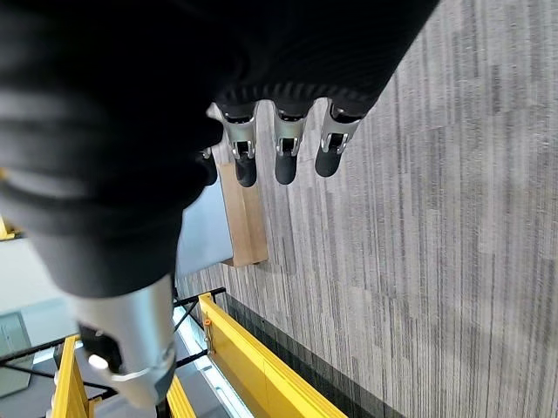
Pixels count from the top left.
What's the distance to the spot at column 451, row 139 from the camera position? Answer: around 20.5 inches
How far from the camera would you say the spot at column 151, row 313 is? Answer: around 2.6 inches
the spot at column 325, row 385 further than 20 inches from cam
Reply YES or NO. Answer: YES
How far does the spot at column 230, row 298 lie from the point of view of this shot? Answer: around 62.9 inches
